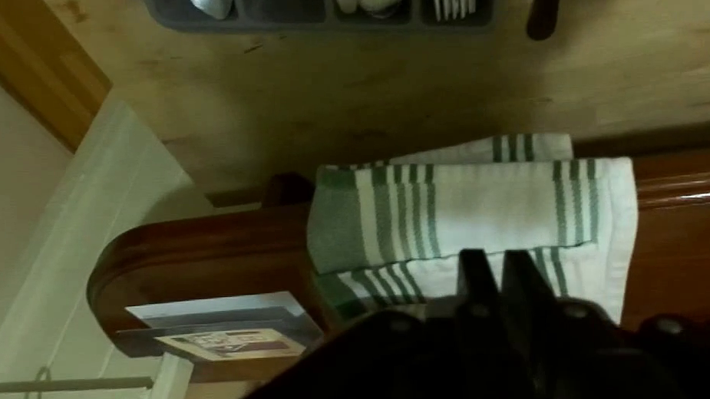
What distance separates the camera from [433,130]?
549 mm

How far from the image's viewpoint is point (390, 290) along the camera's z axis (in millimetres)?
453

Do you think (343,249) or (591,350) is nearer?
(591,350)

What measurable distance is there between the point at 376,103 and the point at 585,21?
0.192 m

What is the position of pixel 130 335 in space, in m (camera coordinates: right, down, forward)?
(-0.239, 0.146, 0.610)

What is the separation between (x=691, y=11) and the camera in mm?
425

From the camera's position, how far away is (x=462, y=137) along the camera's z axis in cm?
55.2

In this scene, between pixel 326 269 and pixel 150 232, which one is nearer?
pixel 326 269

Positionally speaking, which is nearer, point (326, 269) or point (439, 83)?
point (326, 269)

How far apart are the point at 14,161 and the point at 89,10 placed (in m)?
1.599

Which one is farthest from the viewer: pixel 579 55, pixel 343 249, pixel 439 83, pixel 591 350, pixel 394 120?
pixel 394 120

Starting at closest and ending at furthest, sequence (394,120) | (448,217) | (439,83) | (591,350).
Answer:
(591,350)
(448,217)
(439,83)
(394,120)

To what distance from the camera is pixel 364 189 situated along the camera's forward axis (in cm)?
41.3

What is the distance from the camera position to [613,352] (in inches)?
3.98

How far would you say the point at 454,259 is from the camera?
1.381ft

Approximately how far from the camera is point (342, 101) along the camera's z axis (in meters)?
0.535

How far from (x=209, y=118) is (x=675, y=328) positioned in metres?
0.514

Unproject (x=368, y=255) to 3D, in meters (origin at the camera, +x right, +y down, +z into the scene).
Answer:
(0.011, 0.044, 0.435)

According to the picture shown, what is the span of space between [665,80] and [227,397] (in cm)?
61.4

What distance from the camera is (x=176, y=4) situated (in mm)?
435

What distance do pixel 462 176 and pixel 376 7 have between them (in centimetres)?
13.7

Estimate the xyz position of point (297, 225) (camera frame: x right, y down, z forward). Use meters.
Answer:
(-0.046, 0.022, 0.457)

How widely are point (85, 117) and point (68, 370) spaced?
1470 mm
